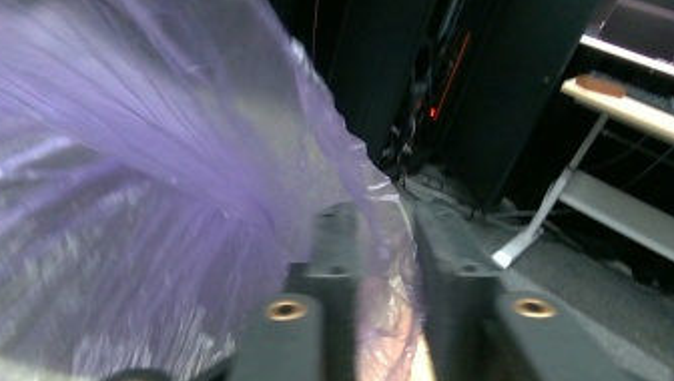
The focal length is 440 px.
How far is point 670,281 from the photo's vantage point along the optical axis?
71.41 inches

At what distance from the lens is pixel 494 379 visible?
0.067 metres

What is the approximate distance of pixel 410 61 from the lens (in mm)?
1564

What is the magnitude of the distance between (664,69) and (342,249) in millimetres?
1867

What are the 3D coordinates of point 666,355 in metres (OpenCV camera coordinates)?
(1.183, 0.593, 1.508)

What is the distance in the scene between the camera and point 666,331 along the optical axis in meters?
1.628

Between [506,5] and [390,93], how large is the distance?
655mm

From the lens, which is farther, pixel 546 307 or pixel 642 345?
pixel 642 345

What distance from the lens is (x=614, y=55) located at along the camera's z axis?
156.9cm

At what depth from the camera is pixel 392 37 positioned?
1.543 metres

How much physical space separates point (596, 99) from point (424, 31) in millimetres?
601

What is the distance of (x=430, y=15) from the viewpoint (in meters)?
1.499

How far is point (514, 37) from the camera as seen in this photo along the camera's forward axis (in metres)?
1.710

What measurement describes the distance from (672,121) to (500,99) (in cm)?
58.7

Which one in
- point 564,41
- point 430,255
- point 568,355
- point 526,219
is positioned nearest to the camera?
point 568,355

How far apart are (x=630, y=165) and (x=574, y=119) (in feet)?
1.091

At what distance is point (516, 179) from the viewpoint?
187.7cm

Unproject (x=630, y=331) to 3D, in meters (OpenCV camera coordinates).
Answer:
(1.095, 0.527, 1.573)

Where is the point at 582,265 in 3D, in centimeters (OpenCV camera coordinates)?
(108.3, 33.2, 188.1)

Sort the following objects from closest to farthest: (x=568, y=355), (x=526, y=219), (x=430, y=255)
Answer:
(x=568, y=355) < (x=430, y=255) < (x=526, y=219)

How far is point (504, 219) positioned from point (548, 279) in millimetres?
366

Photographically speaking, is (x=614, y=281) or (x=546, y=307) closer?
(x=546, y=307)

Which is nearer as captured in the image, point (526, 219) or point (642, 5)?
point (642, 5)
